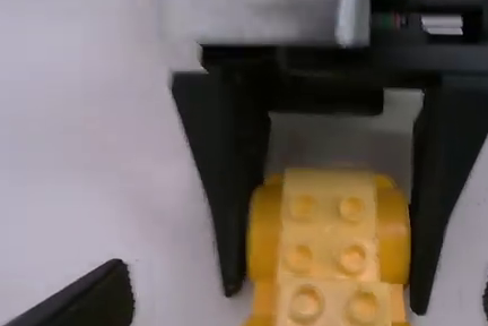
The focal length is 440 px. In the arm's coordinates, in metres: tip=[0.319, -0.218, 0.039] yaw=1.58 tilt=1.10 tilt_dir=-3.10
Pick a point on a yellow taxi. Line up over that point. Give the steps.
Yellow taxi: at (332, 224)
Where the gripper would land: (319, 320)
Offset right in the image ≈ 0.005 m
Offset up in the image ≈ 0.028 m
Image right, in the arm's axes = (cos(yaw), sin(yaw)) = (cos(1.58), sin(1.58)) = (-0.009, 1.000)
Image up, in the arm's axes = (-sin(yaw), cos(yaw)) = (-1.000, -0.009)
Move = offset right · image right + offset up · image up = 0.005 · (-0.009, 1.000) + 0.028 · (-1.000, -0.009) = (-0.028, 0.005) m
New position = tip + move = (0.319, -0.218) + (-0.028, 0.005) = (0.291, -0.213) m
Distance to move = √((-0.028)² + 0.005²) = 0.028 m
Lined up before moving (within 0.02 m)? 0.028 ≥ 0.02, so no
